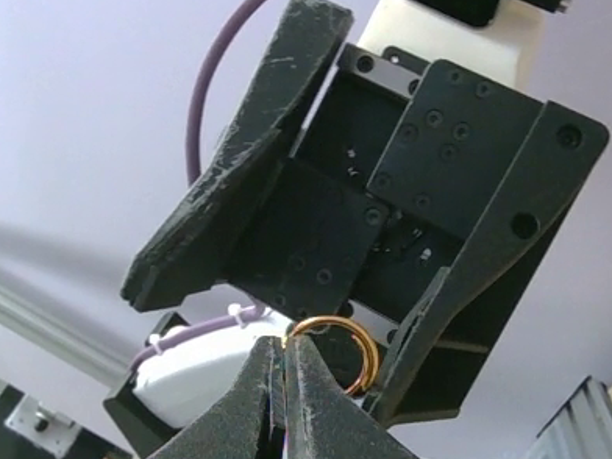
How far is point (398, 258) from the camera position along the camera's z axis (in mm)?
238

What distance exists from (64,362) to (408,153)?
0.81 m

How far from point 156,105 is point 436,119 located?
57.6 centimetres

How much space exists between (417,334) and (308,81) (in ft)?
0.29

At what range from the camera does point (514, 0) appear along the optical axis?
0.23 meters

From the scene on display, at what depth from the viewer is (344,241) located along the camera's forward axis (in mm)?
232

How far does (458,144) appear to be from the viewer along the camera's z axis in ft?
0.73

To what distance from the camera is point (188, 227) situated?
178 mm

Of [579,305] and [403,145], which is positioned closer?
[403,145]

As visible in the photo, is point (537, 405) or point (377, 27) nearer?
point (377, 27)

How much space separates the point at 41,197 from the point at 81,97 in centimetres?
14.1

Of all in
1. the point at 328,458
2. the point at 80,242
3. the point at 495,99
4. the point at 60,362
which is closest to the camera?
the point at 328,458

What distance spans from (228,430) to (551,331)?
0.72 m

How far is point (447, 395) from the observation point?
0.690 feet

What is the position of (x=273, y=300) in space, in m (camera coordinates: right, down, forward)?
(-0.011, 0.025, 0.236)

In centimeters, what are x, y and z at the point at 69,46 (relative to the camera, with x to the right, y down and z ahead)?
(-26.1, -20.1, 75.4)

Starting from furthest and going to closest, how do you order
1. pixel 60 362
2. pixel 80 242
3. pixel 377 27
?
pixel 60 362
pixel 80 242
pixel 377 27

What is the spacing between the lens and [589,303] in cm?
72.5

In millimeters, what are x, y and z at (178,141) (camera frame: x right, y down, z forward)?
(-142, -97, 763)

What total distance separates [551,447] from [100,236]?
0.58 meters

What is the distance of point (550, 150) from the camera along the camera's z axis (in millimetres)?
201

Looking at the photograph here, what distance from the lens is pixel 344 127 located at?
24.7 cm
